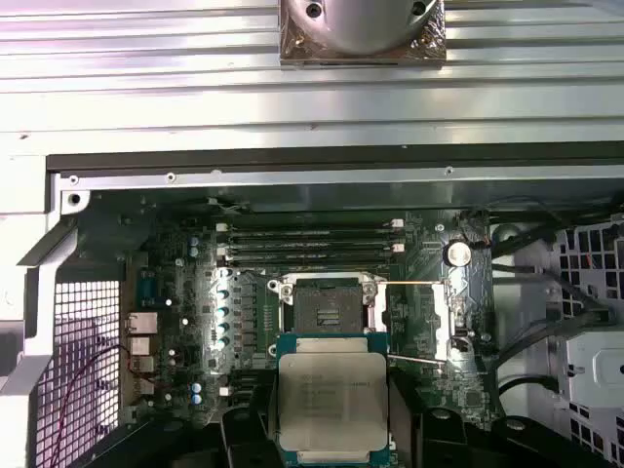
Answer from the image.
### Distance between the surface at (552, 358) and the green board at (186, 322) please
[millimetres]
The distance is about 321 mm.

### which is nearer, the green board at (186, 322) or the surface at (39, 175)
The closer one is the surface at (39, 175).

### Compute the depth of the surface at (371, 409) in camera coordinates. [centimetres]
The depth is 15.1 cm.

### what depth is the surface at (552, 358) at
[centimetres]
Roughly 34.0 cm from the viewpoint.

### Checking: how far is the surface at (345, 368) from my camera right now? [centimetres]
About 15.3 cm.

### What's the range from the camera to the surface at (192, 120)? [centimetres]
Around 36.8 cm.

